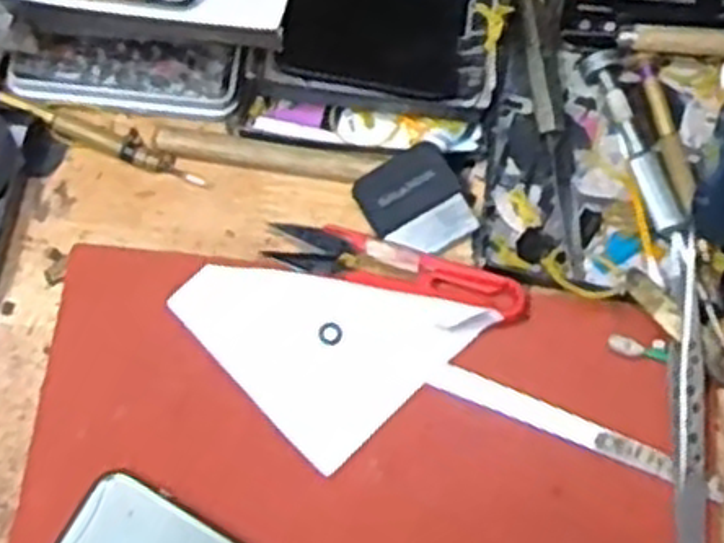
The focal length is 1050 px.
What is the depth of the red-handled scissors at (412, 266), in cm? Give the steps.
Edges: (277, 234), (529, 298)
Actual size parallel to the image plane ≈ 10.2 cm
Size in pixels = √((529 − 277)² + (298 − 234)²) = 260 px
Distance = focal length × actual size ÷ size in pixels = 1050 × 10.2 ÷ 260 = 41.2 cm
